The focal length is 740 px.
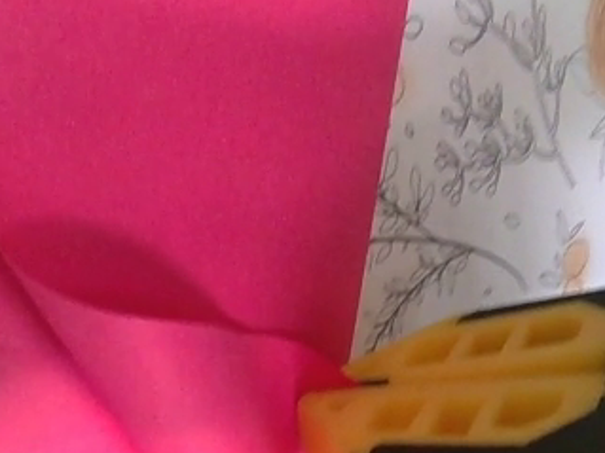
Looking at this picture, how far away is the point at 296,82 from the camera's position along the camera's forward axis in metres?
0.149

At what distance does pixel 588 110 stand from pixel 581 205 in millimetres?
26

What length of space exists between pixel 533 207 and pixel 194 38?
115 mm

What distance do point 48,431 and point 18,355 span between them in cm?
1.5

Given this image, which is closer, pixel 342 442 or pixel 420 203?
pixel 342 442

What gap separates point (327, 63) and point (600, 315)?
0.229 ft

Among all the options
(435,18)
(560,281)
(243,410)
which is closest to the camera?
(243,410)

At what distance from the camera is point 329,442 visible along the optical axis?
13.4 centimetres

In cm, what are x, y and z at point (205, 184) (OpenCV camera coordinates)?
(-1.8, -0.8, 13.7)

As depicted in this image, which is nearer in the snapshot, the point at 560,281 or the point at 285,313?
the point at 285,313

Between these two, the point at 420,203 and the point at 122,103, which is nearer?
the point at 122,103

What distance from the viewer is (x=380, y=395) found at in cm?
14.1

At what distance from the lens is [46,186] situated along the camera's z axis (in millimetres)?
115

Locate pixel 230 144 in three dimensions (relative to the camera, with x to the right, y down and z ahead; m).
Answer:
(-0.014, -0.015, 0.139)

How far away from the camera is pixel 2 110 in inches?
4.32

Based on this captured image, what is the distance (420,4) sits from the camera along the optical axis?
6.69 inches

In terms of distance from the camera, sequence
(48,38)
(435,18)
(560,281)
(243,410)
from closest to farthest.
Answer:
(48,38), (243,410), (435,18), (560,281)

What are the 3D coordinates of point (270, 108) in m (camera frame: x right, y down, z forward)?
(-0.007, -0.022, 0.145)

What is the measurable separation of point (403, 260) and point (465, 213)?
0.024 m

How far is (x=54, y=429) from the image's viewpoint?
12.0cm

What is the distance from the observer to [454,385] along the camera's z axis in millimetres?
135

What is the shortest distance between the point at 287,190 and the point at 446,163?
1.94 inches

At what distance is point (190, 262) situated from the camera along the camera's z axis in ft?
0.445
